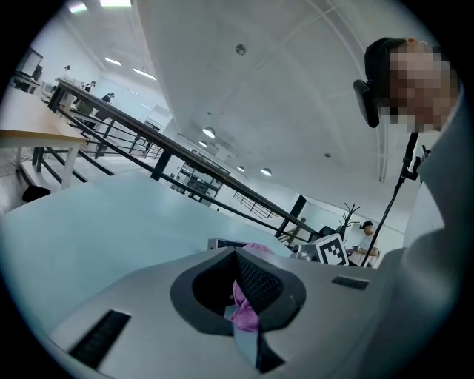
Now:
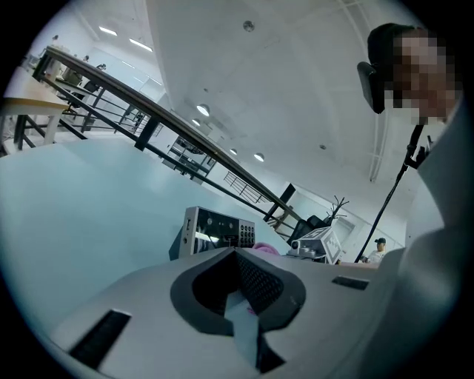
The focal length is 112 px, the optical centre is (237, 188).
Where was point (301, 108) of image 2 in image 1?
[301, 120]
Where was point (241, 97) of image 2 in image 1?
[242, 117]
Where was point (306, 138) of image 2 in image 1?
[310, 148]
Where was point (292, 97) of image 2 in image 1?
[291, 111]
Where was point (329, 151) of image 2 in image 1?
[334, 158]
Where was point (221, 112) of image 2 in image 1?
[225, 132]
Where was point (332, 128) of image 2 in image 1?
[334, 135]
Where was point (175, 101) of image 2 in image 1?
[182, 125]
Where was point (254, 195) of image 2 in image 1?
[263, 212]
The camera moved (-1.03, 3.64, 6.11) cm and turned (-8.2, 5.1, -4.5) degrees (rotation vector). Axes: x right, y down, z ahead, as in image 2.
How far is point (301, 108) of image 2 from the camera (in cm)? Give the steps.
Match in image 1: (301, 120)
Lens distortion: too large to triangulate
Depth by eye: about 224.2 cm
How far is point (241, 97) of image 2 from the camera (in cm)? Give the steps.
Match in image 1: (242, 117)
Lens distortion: too large to triangulate
Depth by eye: about 292.9 cm
